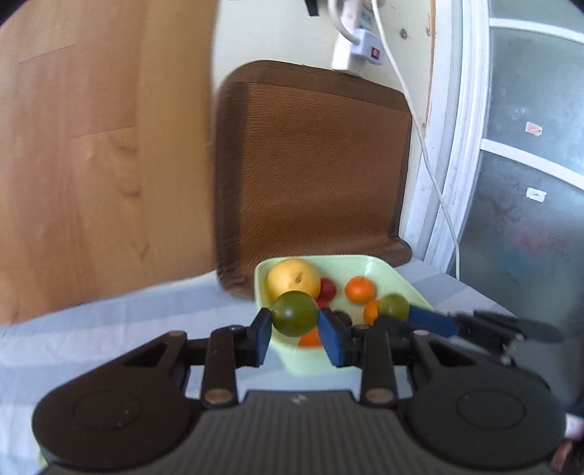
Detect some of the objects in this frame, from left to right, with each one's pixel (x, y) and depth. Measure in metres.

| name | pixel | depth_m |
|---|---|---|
| yellow round fruit | [288, 274] | 0.303 |
| light green bowl | [298, 361] | 0.218 |
| dark red fruit | [328, 291] | 0.341 |
| orange fruit | [359, 290] | 0.334 |

